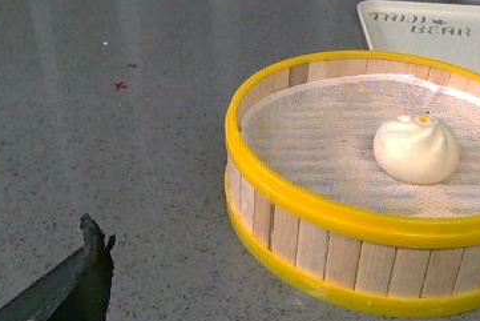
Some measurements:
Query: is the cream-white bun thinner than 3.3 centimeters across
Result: Nope
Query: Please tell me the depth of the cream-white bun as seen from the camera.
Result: 34.3 centimeters
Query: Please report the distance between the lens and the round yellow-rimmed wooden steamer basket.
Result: 27.9 centimeters
